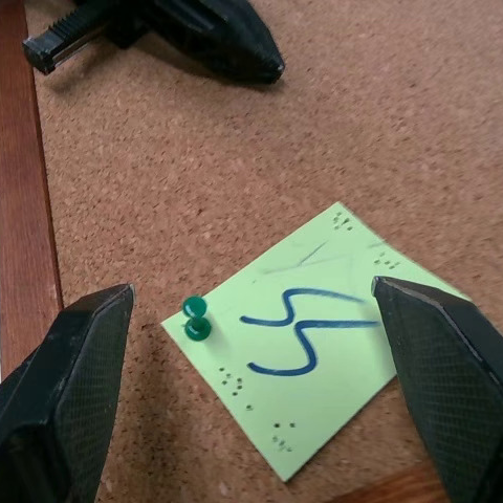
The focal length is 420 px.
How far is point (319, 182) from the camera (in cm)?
15.1
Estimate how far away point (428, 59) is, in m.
0.196
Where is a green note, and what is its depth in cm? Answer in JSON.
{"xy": [322, 330], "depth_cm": 12.0}
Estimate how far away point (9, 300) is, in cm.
12.3
